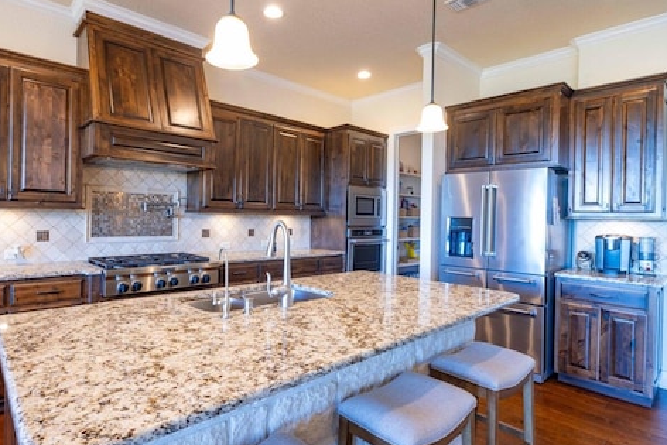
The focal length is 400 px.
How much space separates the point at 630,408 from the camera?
2.92 m

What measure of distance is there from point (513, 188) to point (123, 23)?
3454 millimetres

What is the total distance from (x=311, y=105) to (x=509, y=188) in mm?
2757

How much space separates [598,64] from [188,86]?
3.61 meters

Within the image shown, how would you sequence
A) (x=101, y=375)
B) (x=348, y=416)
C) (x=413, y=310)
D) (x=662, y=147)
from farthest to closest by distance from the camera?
(x=662, y=147)
(x=413, y=310)
(x=348, y=416)
(x=101, y=375)

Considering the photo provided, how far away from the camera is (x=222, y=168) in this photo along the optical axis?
385cm

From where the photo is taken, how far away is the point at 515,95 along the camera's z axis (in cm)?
361

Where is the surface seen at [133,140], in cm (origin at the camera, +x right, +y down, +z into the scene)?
(-154, -63, 298)

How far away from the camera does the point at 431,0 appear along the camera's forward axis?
3.06 metres

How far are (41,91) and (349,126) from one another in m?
2.94

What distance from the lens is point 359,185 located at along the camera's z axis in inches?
187

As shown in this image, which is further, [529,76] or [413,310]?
[529,76]

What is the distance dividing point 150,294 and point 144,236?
2.60 ft

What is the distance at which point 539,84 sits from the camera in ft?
13.5

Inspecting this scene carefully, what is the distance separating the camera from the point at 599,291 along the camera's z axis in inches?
123

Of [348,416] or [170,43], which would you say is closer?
[348,416]

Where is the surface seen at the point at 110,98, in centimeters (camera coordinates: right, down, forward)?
(-167, -93, 289)

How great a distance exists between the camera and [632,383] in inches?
117

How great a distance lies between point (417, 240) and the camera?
6262mm

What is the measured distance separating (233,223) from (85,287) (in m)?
1.75

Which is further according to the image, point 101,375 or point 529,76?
point 529,76

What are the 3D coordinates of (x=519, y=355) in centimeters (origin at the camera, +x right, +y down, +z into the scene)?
(90, 65, 200)

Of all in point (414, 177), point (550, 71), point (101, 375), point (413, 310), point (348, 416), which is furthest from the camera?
point (414, 177)
